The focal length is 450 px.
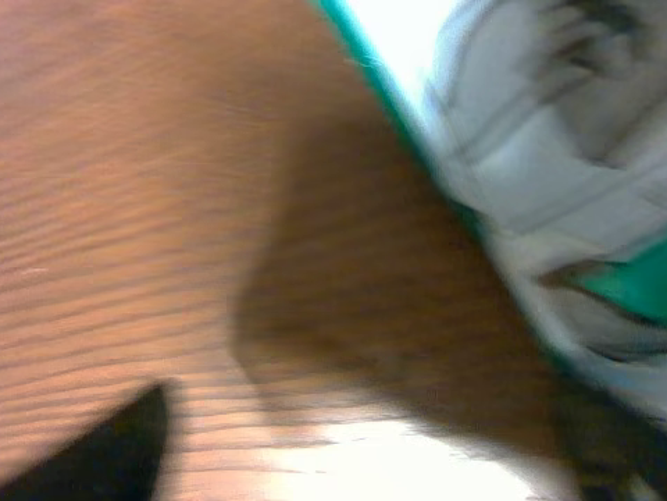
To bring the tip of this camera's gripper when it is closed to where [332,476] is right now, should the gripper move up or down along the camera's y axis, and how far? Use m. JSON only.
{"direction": "down", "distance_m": 0.021}

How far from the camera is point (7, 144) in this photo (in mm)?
133

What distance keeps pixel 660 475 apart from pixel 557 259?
3.5 cm

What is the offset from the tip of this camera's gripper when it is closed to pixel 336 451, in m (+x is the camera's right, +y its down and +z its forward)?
(-0.004, 0.015, 0.015)

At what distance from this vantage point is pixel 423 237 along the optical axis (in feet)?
0.329

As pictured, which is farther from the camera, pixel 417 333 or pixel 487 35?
pixel 417 333

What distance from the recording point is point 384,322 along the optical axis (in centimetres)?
10.4

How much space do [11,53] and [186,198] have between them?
0.226 ft

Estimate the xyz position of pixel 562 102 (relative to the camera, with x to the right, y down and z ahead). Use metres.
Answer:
(0.037, -0.024, 0.070)

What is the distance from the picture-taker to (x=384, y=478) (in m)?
0.107

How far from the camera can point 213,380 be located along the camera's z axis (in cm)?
11.9

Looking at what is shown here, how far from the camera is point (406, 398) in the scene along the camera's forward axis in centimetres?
10.4

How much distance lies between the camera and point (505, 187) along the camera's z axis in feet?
0.257

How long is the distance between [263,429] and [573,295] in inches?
3.15

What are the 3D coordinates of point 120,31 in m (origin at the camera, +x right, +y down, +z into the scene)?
(-0.055, -0.057, 0.119)

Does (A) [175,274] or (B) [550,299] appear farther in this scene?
(A) [175,274]

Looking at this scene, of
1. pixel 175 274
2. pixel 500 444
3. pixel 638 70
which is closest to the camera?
pixel 638 70

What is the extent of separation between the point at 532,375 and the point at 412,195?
0.047 meters

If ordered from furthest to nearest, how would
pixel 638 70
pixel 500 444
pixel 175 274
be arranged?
pixel 175 274, pixel 500 444, pixel 638 70

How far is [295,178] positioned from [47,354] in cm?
9.1

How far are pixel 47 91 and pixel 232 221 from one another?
0.067m

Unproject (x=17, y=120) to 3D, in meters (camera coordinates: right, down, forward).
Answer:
(-0.089, -0.037, 0.131)

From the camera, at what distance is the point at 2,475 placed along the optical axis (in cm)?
14.3

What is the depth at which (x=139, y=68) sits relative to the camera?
4.65 inches

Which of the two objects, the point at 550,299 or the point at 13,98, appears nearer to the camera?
the point at 550,299

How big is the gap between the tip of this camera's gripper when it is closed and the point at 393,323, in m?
0.022

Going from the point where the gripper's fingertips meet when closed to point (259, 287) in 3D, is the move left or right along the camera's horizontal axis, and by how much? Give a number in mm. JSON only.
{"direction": "left", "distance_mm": 23}
